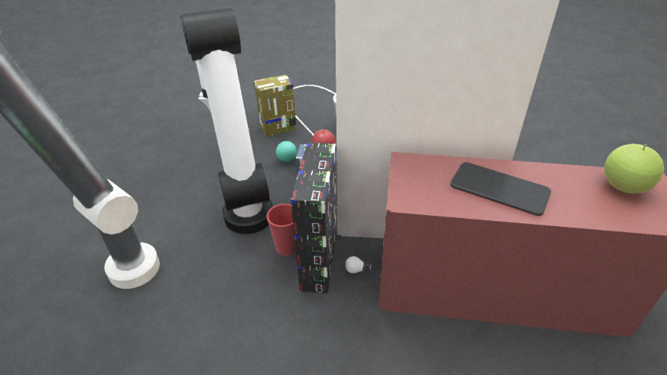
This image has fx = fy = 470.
Input: Give the depth of the cup @ (282, 232) relative to the camera. Use centimetres.
Output: 98.4
Input: Let me check the distance from the box @ (316, 216) to the phone @ (502, 188). Use centimetres.
Output: 31.9
Input: What distance separates the ball @ (286, 151) from the camera in centimetres?
Output: 126.5
Input: What's the distance from my viewpoint to the phone @ (502, 188) in centimetres?
Output: 78.5
Input: How far apart are the cup @ (282, 232) and the ball @ (286, 151) in real space, point to point in centimetres?
Output: 34.1
Input: How much distance separates the camera from the box @ (316, 216) in centimetres?
Output: 82.3
